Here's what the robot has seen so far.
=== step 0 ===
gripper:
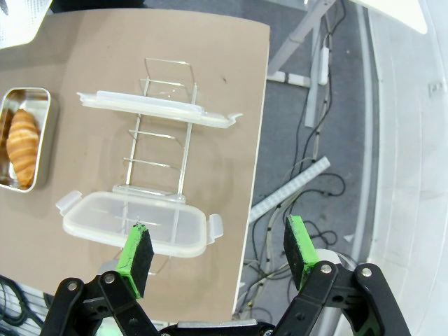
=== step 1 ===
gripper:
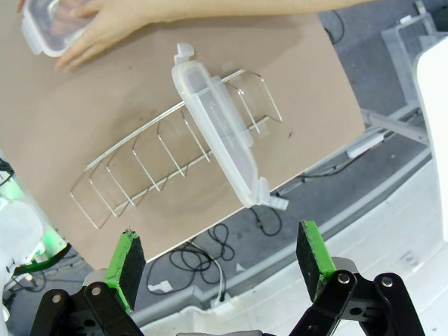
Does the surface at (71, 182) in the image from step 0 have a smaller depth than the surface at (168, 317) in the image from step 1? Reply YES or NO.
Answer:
YES
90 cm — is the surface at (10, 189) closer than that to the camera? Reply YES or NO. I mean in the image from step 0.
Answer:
YES
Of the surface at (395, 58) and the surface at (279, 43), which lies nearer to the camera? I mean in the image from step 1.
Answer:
The surface at (279, 43)
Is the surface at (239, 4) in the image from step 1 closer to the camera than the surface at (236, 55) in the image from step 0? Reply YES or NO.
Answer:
YES
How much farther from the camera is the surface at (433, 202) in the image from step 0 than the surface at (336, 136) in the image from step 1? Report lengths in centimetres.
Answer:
44.8 cm
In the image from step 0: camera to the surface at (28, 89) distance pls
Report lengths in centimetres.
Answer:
36.3 cm
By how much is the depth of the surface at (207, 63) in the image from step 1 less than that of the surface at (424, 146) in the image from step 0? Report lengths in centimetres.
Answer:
58.9 cm
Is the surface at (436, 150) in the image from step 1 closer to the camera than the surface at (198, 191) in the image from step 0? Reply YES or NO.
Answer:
NO
